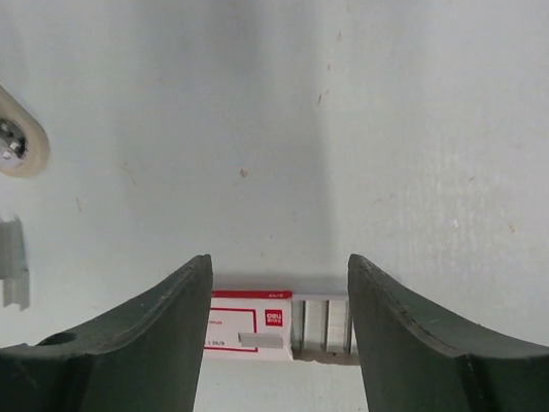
(1) Guess how far the red-and-white cardboard staple box at (249,337) is from the lens. [cm] Number only.
Solution: 22.5
(2) What is the direct line distance between the point at (466,397) and the red-and-white cardboard staple box at (249,337)? [cm] Number only.
Solution: 18.3
(3) Could you work out the distance between the point at (258,280) and the point at (60,338)? [cm] Number only.
Solution: 15.4
(4) The point at (502,196) is how far from the camera? [cm] Number only.
Solution: 19.6
(5) The point at (258,280) is how far from the camera? [cm] Number only.
Solution: 22.7
